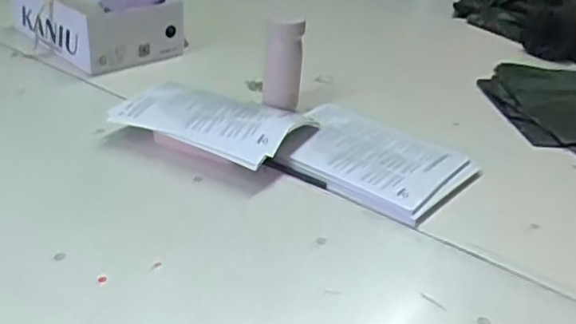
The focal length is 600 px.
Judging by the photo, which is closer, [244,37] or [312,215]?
[312,215]

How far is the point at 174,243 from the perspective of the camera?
73.9 centimetres

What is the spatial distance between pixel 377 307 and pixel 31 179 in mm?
514

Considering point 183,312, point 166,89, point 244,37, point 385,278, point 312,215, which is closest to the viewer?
point 183,312

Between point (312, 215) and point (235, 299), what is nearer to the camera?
point (235, 299)

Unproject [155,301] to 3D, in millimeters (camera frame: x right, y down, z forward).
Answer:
(-147, 154, 664)

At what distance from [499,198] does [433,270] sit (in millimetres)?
313

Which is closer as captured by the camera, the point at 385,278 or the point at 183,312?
the point at 183,312

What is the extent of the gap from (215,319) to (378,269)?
8.32 inches

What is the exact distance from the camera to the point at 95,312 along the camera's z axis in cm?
65.3

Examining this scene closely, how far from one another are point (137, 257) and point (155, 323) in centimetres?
11.4

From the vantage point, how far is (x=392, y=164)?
92.6 centimetres

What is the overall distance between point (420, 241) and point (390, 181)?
0.129 metres

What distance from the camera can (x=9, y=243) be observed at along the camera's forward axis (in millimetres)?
725

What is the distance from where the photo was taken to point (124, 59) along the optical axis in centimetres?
120.0

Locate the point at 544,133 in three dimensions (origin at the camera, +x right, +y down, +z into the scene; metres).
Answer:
(0.491, -0.054, 1.148)

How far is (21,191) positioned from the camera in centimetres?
82.6

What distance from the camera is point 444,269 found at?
29.23 inches

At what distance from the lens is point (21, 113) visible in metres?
0.988

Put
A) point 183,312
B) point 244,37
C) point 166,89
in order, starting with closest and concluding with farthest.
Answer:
point 183,312
point 166,89
point 244,37

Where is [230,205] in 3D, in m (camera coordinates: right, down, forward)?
(-0.077, 0.058, 0.802)

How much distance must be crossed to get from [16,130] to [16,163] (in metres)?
0.087

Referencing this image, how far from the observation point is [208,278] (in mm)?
695
